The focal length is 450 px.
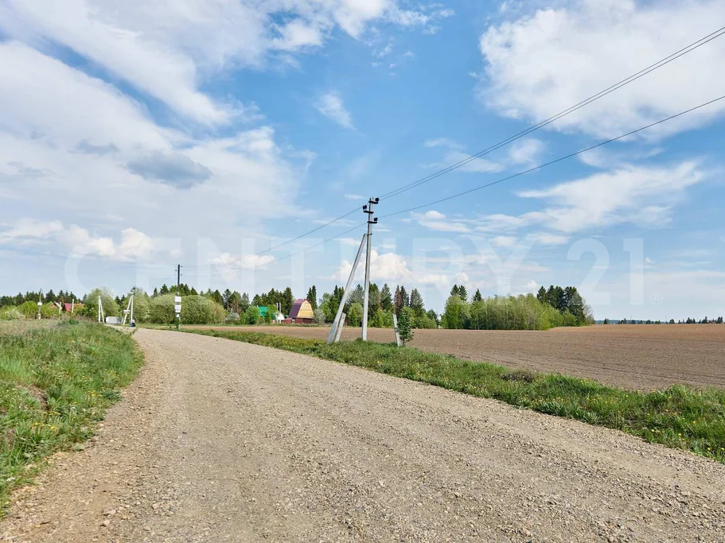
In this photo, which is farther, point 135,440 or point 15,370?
point 15,370

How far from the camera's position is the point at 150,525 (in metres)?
4.16

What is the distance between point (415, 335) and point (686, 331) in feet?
127

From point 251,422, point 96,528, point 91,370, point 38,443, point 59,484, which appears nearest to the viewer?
point 96,528

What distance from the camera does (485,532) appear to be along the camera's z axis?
4067 millimetres

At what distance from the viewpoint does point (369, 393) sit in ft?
34.8

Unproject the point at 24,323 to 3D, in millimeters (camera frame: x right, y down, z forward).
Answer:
(-17852, 2776, 23353)

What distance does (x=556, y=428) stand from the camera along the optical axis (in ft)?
26.6

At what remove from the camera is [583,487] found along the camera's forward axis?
5.22 metres

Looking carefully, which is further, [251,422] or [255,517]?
[251,422]

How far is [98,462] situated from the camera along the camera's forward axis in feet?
19.7

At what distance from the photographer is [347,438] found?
22.5 feet

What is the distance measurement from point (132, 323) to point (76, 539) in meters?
59.7

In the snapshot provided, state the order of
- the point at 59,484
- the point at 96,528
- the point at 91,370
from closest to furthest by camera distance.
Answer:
the point at 96,528
the point at 59,484
the point at 91,370

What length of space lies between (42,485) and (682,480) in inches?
308

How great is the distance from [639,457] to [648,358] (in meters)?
24.2

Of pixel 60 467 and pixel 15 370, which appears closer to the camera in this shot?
pixel 60 467

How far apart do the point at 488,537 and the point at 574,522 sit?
98cm

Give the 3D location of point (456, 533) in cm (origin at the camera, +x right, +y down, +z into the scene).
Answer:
(85, 238, 403)

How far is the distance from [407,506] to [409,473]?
0.93 m

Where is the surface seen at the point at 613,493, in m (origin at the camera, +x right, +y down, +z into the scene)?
(2.86, 2.55, 5.10)

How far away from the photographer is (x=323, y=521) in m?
4.22

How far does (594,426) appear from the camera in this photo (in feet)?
28.3
